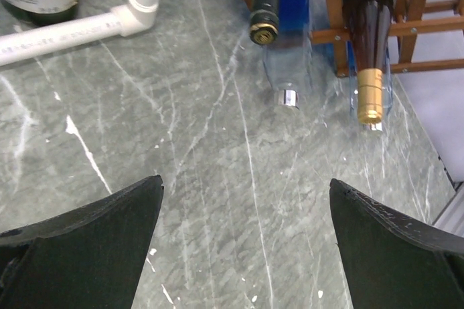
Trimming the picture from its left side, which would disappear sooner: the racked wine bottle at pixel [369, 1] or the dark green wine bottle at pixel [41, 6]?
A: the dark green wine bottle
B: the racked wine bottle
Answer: A
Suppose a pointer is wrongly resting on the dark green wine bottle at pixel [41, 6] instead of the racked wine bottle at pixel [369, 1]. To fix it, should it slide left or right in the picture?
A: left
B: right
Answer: B
